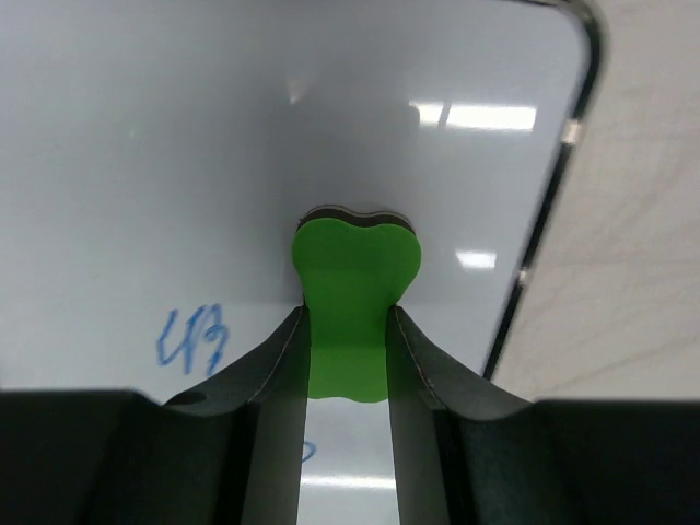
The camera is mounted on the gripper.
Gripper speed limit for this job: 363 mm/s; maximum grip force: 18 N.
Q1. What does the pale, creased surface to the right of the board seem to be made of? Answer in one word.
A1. Fabric

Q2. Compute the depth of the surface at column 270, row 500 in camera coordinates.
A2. Around 3.0 inches

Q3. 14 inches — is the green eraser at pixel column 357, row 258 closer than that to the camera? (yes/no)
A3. Yes

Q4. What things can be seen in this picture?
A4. A whiteboard with blue marker writing, a green eraser-like object, a pale surface beside the board, and the two dark gripper fingers.

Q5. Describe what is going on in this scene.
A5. Two dark gripper fingers are closed around a green object with a dark underside, above a glossy white board. There is some blue handwriting on the board, and bright light reflects off its surface. A pale, creased surface lies beyond the board's dark edge.

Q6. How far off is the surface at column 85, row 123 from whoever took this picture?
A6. Around 5.5 inches

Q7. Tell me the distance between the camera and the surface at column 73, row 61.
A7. Around 5.2 inches

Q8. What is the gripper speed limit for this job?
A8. 363 mm/s

